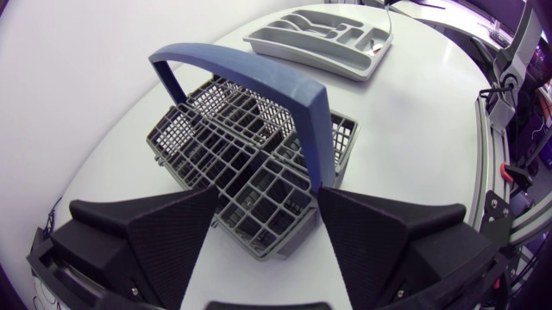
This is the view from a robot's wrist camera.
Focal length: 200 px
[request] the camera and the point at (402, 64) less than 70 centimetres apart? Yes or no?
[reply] yes
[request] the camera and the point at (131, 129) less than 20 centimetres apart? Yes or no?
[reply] no
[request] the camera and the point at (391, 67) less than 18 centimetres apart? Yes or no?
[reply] no
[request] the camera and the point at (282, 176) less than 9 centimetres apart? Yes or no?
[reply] no
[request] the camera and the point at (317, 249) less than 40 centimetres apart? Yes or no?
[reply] yes
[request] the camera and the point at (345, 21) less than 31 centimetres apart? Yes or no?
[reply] no
